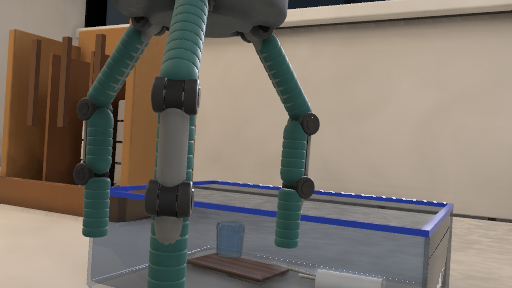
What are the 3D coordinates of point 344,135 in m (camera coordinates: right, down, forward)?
(0.388, -0.037, 2.042)

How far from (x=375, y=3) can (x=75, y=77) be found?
1197 mm

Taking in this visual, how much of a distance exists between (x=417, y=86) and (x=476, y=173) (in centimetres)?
41.3

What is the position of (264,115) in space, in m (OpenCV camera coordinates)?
(0.041, -0.136, 2.222)

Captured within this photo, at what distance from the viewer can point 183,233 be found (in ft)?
0.630

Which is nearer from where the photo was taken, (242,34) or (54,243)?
(242,34)

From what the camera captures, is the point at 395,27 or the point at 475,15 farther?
the point at 395,27

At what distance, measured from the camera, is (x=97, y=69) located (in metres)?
1.269

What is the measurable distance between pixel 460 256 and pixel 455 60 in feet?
3.473

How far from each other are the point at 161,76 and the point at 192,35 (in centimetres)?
2.5

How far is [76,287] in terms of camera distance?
66.4cm

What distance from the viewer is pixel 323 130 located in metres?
2.086

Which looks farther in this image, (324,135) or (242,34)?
(324,135)

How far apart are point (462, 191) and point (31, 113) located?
1561 mm

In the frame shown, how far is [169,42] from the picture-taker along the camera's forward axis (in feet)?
0.654

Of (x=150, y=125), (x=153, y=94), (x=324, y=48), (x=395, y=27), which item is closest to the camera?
(x=153, y=94)

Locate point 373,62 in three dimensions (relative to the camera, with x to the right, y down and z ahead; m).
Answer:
(0.503, -0.349, 1.995)

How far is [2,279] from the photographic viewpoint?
0.681 metres

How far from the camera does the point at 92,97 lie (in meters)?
0.298

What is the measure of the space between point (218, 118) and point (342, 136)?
645mm

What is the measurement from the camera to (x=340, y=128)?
205.1 centimetres

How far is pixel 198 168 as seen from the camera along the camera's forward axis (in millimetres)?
2381

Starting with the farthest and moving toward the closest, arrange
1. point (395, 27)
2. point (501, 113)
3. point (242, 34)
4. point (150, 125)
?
point (395, 27)
point (501, 113)
point (150, 125)
point (242, 34)
